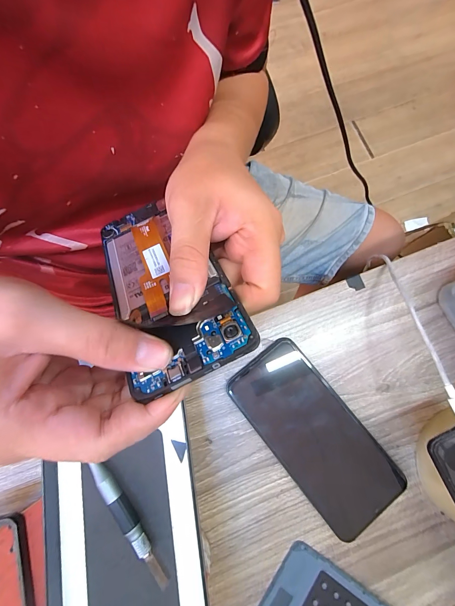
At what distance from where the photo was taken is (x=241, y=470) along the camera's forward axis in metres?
0.248

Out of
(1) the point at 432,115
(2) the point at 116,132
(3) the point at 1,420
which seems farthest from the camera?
(1) the point at 432,115

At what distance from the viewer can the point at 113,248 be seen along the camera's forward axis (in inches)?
8.69

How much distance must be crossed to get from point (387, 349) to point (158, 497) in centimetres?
23.3

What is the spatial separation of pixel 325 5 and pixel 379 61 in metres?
0.345

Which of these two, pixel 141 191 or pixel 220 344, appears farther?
pixel 141 191

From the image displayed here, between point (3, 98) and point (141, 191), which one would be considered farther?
point (141, 191)

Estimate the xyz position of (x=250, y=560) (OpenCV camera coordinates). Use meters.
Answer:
(0.019, 0.213, 0.235)

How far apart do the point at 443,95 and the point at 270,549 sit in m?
1.804

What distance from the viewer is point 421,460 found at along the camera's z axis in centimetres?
24.6

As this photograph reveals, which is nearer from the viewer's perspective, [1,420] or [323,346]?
[1,420]

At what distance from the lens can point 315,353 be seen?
0.267 metres

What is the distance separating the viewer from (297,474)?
9.36 inches

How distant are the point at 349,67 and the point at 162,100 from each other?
147.2 centimetres

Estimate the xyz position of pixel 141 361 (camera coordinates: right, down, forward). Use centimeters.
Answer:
(-4.4, 3.0, 14.3)

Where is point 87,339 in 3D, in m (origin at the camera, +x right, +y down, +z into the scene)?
(-0.064, 0.017, 0.130)

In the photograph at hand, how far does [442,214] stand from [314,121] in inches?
24.44

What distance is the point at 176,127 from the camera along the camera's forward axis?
25.2 cm

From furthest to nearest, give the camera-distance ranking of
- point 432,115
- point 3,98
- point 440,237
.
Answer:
point 432,115
point 440,237
point 3,98

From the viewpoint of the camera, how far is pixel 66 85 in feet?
0.580

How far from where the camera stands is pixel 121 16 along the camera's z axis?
0.568ft

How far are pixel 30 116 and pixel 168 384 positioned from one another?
0.608ft

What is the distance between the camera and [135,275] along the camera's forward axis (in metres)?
0.196
